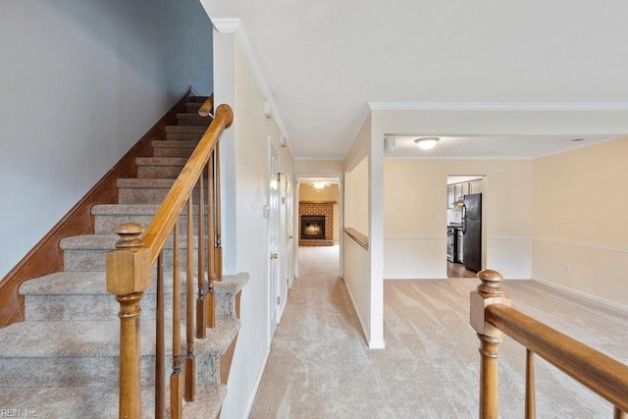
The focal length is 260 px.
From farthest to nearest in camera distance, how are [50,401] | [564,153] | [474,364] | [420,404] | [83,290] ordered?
[564,153] > [474,364] > [420,404] > [83,290] > [50,401]

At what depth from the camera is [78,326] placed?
1.22 metres

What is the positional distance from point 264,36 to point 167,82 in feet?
5.71

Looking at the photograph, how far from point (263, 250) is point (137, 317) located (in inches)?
59.4

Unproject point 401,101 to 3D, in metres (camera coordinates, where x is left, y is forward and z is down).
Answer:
(-0.81, 2.39, -0.99)

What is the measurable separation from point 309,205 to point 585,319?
8.07 m

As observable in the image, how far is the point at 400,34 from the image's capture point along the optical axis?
4.81 ft

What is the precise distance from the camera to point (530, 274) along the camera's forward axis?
4.79 metres

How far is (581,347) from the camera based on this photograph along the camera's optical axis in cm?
56

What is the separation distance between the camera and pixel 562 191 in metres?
4.17

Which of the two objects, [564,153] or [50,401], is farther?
[564,153]

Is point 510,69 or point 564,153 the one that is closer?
point 510,69

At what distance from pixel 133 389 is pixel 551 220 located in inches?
229

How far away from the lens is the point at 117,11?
6.42ft

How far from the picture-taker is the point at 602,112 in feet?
8.00

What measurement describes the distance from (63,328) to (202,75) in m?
3.58

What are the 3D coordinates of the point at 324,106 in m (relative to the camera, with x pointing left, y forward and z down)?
(-0.10, 2.52, -1.00)

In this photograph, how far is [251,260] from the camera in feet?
5.73

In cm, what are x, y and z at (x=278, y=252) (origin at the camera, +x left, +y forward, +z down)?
(41, 296, 49)

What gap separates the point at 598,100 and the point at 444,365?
2724 millimetres

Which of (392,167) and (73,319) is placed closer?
(73,319)

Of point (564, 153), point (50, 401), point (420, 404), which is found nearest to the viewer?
point (50, 401)

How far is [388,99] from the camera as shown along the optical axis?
7.72 ft
